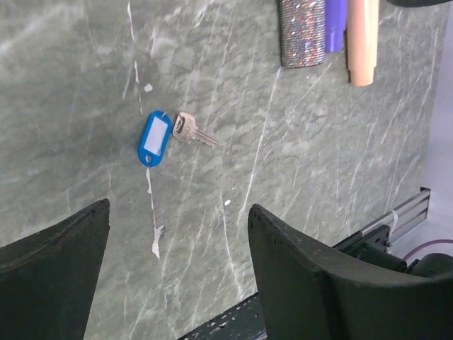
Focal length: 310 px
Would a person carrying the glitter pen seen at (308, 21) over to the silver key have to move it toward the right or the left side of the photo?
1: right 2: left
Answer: 2
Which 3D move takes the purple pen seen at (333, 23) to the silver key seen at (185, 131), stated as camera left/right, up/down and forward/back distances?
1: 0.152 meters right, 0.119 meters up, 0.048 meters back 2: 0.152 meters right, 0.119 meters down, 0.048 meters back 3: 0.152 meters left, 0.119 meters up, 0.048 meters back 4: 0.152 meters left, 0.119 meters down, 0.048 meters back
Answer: 4
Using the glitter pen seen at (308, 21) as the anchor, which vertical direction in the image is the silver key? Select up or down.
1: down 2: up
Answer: 1
